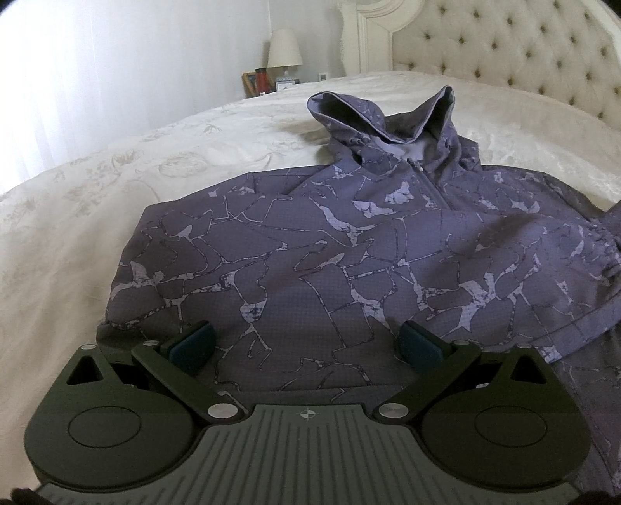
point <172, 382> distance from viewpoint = 0.07 meters
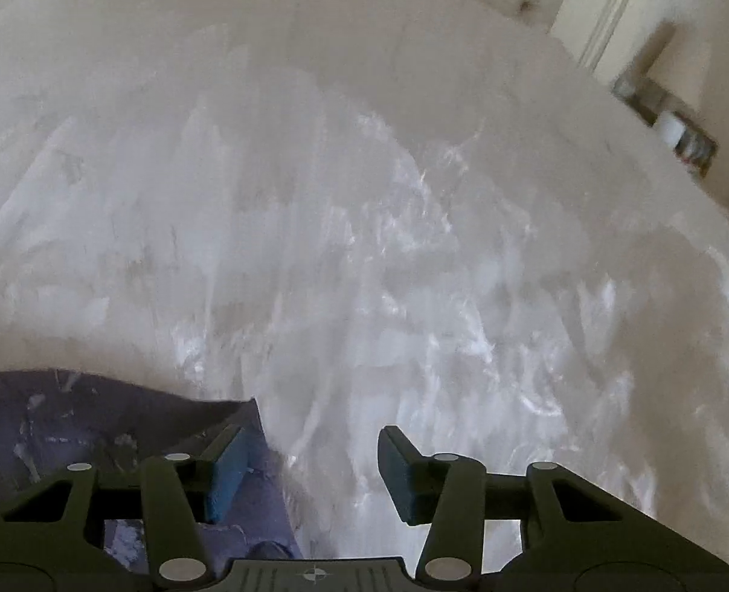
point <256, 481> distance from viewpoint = 0.15 meters
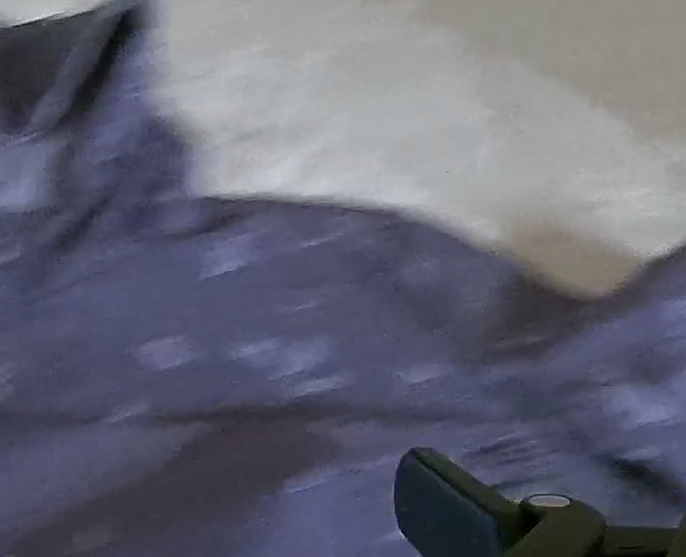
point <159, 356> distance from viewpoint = 0.27 meters
